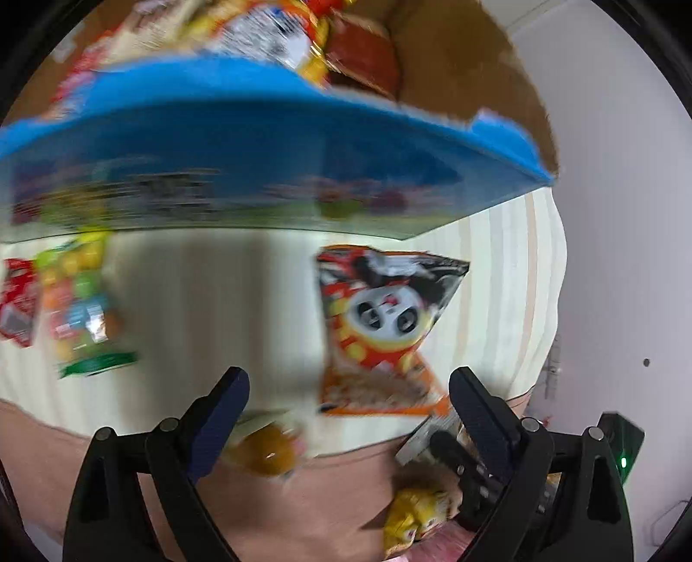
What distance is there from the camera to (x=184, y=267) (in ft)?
0.44

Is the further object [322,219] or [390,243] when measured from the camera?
[390,243]

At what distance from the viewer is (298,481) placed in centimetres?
15.8

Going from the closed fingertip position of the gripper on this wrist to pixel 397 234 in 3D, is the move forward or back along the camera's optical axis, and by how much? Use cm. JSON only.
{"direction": "forward", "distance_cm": 3.0}

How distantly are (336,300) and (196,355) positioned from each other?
92 millimetres

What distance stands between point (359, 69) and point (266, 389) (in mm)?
229

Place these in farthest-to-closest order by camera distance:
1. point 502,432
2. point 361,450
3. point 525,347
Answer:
point 525,347 > point 361,450 > point 502,432

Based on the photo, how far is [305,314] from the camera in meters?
0.16

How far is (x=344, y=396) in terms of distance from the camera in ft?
0.54

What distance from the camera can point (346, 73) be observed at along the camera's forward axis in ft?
0.45

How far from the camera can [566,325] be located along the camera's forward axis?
1.13 meters

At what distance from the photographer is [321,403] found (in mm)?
165

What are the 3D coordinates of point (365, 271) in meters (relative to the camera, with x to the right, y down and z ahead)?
(0.009, -0.015, 0.151)

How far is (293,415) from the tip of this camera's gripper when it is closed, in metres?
0.06

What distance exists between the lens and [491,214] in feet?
0.68

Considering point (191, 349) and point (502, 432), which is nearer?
point (502, 432)

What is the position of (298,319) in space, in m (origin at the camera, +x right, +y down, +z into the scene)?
(-0.031, 0.013, 0.160)

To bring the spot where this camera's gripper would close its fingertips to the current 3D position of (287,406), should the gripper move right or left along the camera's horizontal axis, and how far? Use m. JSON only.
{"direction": "left", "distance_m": 0.039}

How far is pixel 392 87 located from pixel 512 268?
0.625 feet

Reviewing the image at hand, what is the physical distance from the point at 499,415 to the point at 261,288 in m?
0.14

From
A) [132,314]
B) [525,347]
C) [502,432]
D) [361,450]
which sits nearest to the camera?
[502,432]

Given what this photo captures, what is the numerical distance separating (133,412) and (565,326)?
170.1 cm

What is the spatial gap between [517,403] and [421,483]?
0.15m

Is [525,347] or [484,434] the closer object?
[484,434]

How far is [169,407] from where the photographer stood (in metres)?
0.13

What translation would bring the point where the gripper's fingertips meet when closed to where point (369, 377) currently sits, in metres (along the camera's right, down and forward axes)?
(0.013, 0.015, 0.030)

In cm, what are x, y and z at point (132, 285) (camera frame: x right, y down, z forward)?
(-13.0, -0.7, 12.2)
